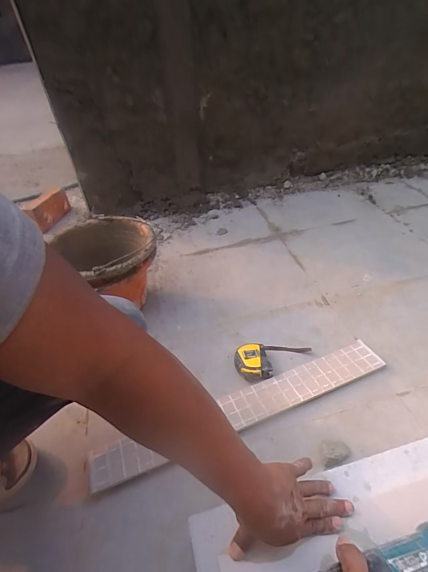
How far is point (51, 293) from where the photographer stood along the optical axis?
0.672 feet

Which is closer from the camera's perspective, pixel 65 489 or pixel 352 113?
pixel 65 489

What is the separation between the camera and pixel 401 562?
0.332m

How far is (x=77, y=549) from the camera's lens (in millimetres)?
491

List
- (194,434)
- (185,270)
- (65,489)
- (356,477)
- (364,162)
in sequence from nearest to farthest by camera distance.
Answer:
(194,434) < (356,477) < (65,489) < (185,270) < (364,162)

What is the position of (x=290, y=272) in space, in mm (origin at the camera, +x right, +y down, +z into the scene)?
(219, -39, 917)

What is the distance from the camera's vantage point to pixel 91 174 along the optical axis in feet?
3.482

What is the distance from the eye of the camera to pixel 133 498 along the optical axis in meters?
0.526

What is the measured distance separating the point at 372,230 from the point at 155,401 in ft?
3.276

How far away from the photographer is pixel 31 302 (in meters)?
0.195

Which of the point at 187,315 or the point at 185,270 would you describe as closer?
the point at 187,315

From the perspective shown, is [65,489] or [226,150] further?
[226,150]

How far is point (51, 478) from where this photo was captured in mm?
558

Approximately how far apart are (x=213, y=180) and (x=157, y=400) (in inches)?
40.72

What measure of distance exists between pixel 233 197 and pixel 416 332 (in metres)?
0.758

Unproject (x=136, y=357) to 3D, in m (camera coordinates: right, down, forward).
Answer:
(-0.056, 0.052, 0.233)

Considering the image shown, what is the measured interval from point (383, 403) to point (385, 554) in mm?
317

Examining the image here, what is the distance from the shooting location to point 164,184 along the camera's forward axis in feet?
3.763

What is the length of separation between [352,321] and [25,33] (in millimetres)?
1063

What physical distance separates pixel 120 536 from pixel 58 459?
6.82 inches

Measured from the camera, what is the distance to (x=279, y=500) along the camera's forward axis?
35.3cm

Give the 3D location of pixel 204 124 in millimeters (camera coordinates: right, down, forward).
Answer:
(-28, -497, 996)

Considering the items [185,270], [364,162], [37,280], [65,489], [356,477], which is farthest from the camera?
[364,162]
